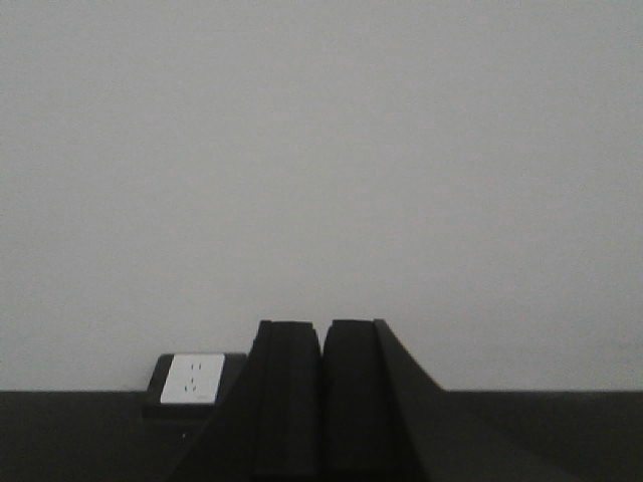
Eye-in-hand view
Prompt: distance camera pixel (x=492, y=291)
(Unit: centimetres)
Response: 79.5 centimetres.

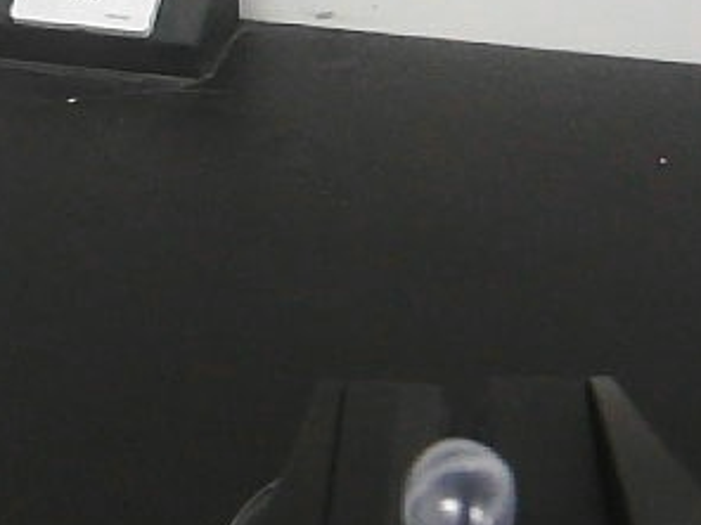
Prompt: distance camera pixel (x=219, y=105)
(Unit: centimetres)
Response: 69.2 centimetres.

